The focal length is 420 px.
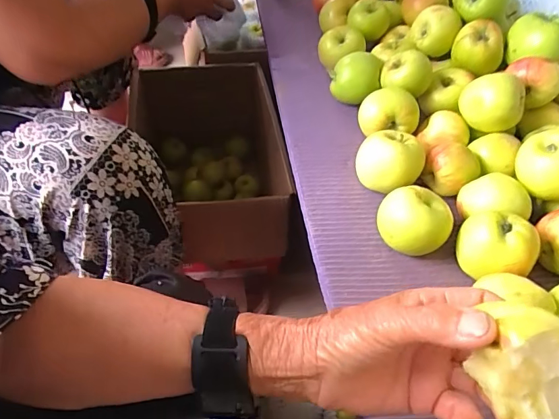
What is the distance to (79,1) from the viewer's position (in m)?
0.473

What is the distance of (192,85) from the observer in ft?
3.151

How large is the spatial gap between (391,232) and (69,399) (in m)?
0.300

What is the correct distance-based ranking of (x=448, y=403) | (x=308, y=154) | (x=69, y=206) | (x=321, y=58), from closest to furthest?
(x=448, y=403), (x=69, y=206), (x=308, y=154), (x=321, y=58)

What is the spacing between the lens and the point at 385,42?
1.965ft

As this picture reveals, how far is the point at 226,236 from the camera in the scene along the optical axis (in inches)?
28.73

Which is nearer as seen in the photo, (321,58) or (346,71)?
(346,71)

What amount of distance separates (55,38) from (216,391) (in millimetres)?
392

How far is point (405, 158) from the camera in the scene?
43.8 centimetres

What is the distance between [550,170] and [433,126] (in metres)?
0.131

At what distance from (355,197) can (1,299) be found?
0.347 meters

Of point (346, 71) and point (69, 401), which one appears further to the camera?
point (346, 71)

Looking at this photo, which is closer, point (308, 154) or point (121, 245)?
point (121, 245)

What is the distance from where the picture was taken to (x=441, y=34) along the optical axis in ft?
1.856

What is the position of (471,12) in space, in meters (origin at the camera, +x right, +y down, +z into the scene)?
(0.241, -0.249, 0.555)

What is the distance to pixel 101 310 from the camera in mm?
274

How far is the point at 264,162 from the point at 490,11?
52.7 cm

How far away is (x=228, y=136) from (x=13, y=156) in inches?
27.17

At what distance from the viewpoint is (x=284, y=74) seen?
2.041ft

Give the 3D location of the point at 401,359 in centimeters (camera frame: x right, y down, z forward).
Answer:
(7.5, 9.3, 26.7)

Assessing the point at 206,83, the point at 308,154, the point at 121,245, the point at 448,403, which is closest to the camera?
the point at 448,403

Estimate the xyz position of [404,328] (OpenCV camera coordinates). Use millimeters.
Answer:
(65, 62, 226)

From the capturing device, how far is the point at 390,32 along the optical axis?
63.4 centimetres
